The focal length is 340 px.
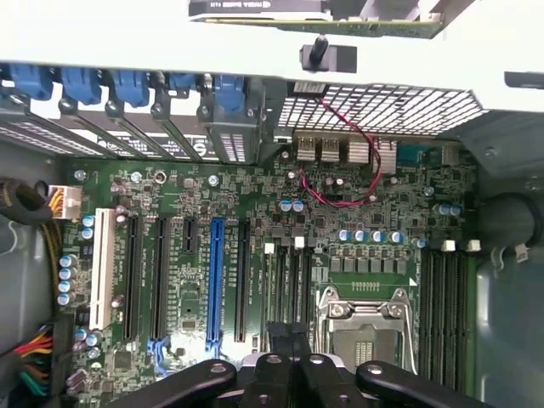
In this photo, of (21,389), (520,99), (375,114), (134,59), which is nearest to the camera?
(134,59)

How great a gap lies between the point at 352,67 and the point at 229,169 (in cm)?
16.1

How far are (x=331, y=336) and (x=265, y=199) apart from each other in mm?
117

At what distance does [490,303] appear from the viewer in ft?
0.85

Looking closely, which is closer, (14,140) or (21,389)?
(14,140)

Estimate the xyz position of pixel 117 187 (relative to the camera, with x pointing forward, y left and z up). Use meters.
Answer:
(0.247, 0.114, 0.015)

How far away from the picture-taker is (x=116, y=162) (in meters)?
0.26

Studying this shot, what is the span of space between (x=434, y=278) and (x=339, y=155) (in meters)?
0.12

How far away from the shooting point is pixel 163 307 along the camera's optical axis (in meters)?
0.25

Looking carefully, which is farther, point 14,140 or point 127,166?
point 127,166

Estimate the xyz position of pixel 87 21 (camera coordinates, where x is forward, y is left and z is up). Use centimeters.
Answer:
(10.8, 6.0, 6.1)

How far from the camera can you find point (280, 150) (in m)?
0.26

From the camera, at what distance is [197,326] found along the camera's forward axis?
25.5 centimetres

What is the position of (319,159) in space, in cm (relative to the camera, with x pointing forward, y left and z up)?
(26.0, -3.7, 3.8)

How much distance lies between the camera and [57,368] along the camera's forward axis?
0.23 m

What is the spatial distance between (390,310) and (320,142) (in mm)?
141

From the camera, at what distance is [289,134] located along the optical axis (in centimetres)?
23.5

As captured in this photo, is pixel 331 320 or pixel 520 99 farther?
pixel 331 320

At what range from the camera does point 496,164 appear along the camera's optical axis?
0.688ft

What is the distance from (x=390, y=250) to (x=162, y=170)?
0.19 meters

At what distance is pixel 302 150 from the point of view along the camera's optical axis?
0.813ft

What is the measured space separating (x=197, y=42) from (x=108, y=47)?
29 millimetres

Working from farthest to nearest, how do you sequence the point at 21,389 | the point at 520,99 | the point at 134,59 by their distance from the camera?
the point at 21,389 → the point at 520,99 → the point at 134,59
